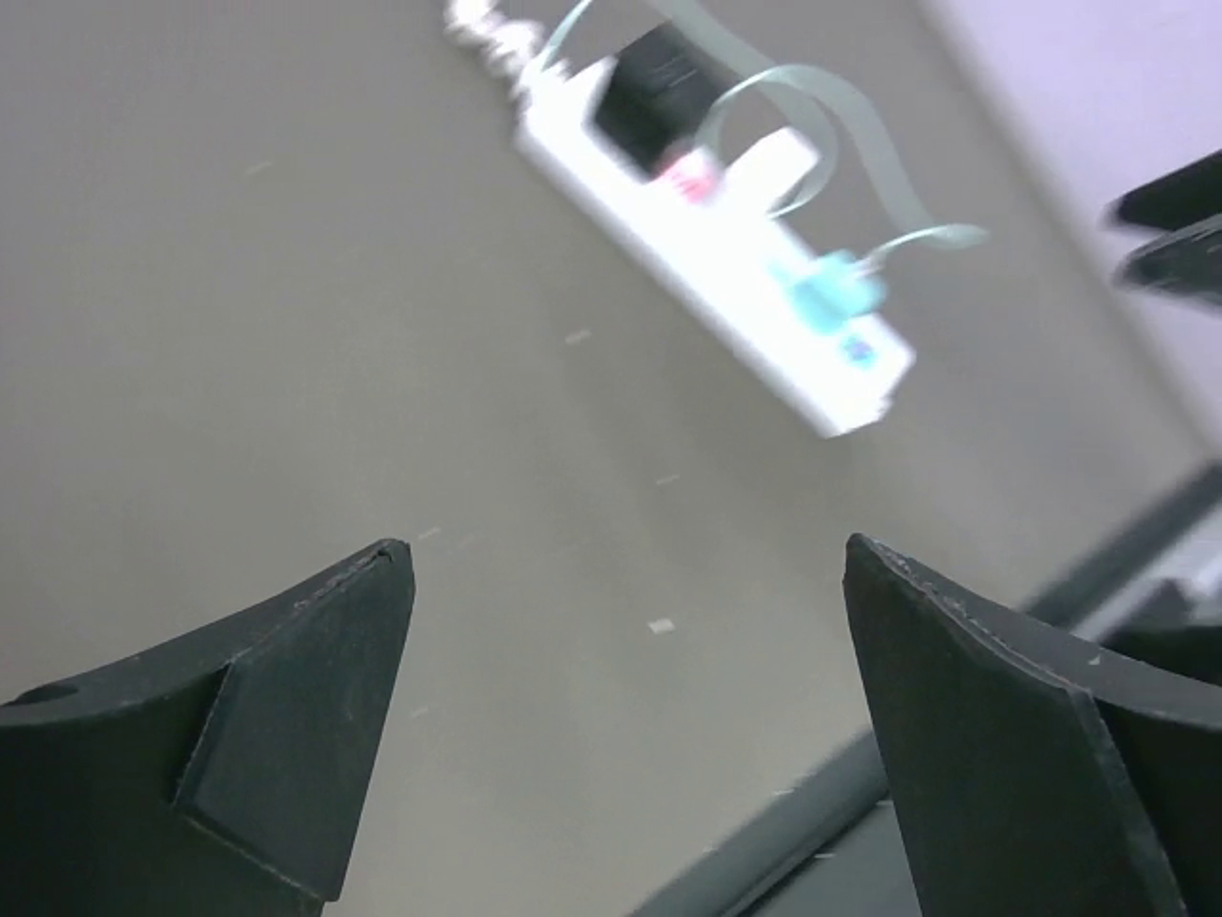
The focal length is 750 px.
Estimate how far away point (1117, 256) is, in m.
0.701
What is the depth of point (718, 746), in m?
0.430
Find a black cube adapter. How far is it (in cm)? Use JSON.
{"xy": [659, 94], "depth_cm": 44.5}
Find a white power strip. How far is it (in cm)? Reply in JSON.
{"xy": [711, 256], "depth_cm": 49.8}
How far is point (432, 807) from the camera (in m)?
0.371
